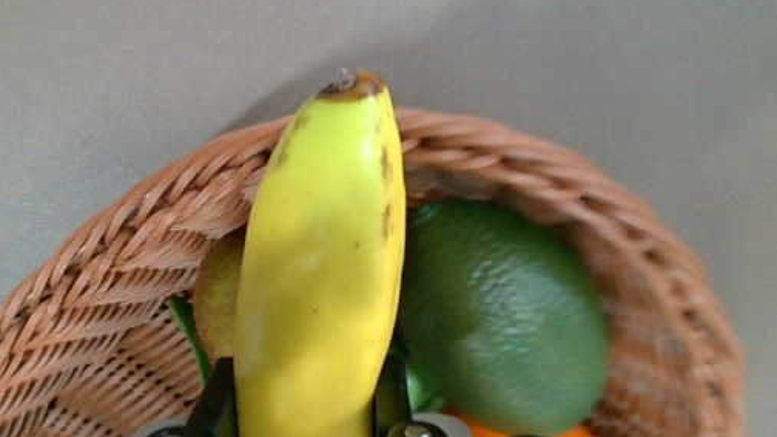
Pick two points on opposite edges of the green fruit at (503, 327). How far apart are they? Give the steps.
Physical size ~ 6.6 cm
Opposite edges: (492, 426), (517, 215)
Size in the image = sqrt((517 - 492)**2 + (426 - 215)**2) = 212 px
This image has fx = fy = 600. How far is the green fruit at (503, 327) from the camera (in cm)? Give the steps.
Depth = focal length * physical size / size in the image = 600 * 6.6 / 212 = 18.7 cm
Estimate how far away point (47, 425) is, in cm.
23.9
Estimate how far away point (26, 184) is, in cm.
24.0
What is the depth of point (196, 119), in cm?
23.4
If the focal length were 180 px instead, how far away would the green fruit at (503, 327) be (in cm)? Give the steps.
Depth = focal length * physical size / size in the image = 180 * 6.6 / 212 = 5.6 cm
